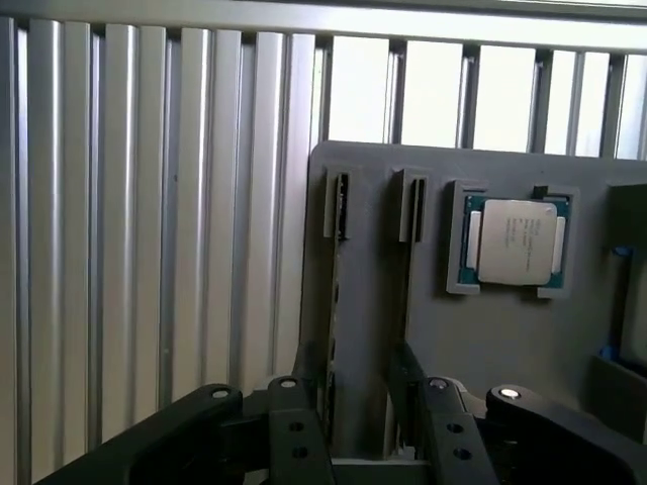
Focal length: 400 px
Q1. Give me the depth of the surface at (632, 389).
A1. Approx. 19.0 centimeters.

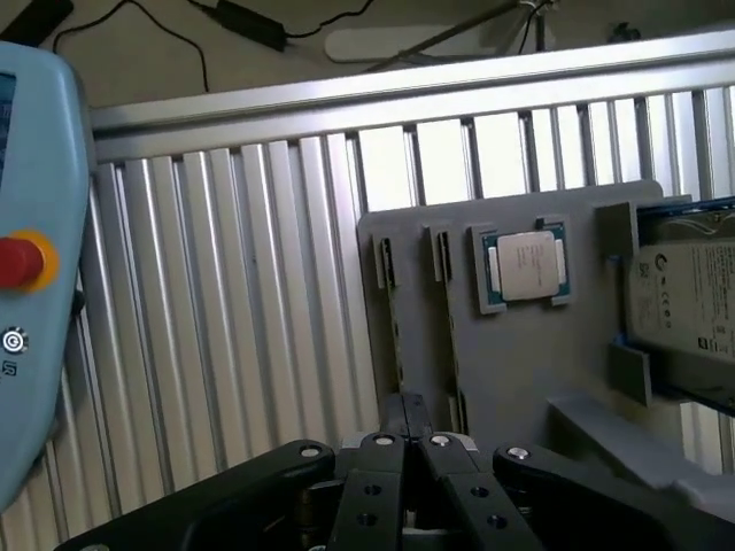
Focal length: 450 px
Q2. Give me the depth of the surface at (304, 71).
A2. Approx. 117.0 centimeters.

